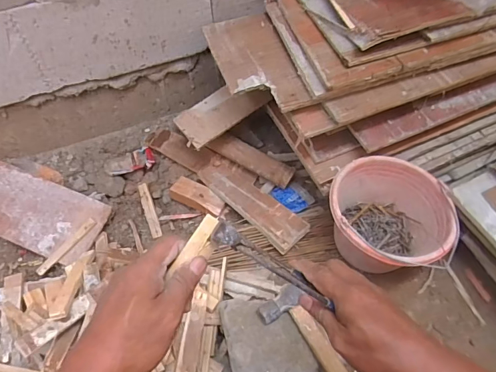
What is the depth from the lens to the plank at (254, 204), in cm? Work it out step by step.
Edge pixels: (210, 161), (298, 241)
Actual size parallel to the image plane ≈ 29.2 cm
Size in pixels = √((298 − 210)² + (241 − 161)²) = 119 px
Focal length ≈ 400 px
Depth = focal length × actual size ÷ size in pixels = 400 × 29.2 ÷ 119 = 98.2 cm
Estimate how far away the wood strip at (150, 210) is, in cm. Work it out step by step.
Edge pixels: (141, 183), (157, 237)
Actual size parallel to the image plane ≈ 14.1 cm
Size in pixels = √((157 − 141)² + (237 − 183)²) = 56 px
Depth = focal length × actual size ÷ size in pixels = 400 × 14.1 ÷ 56 = 100.7 cm
